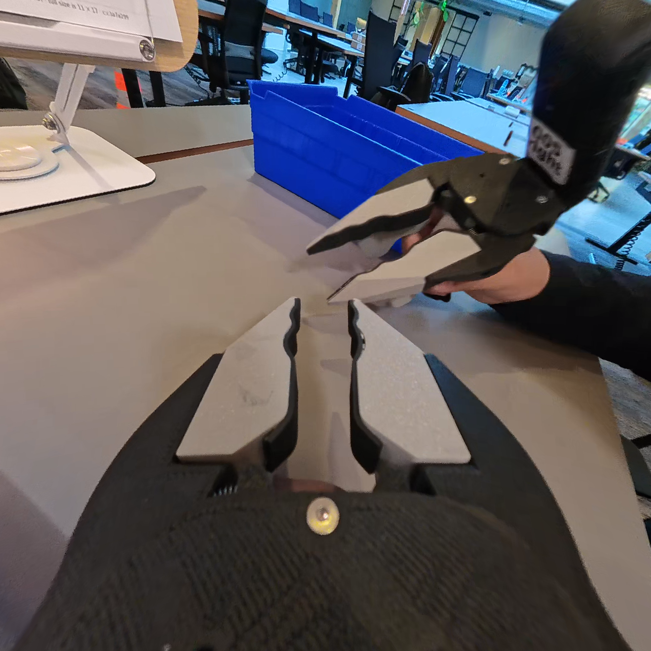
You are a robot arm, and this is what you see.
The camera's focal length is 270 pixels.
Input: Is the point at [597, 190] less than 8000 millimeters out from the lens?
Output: yes
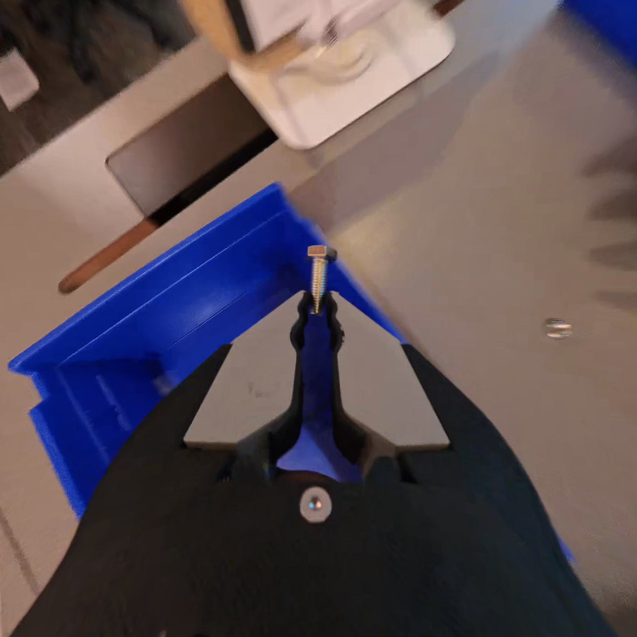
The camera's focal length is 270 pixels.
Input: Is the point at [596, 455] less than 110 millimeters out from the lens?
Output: no
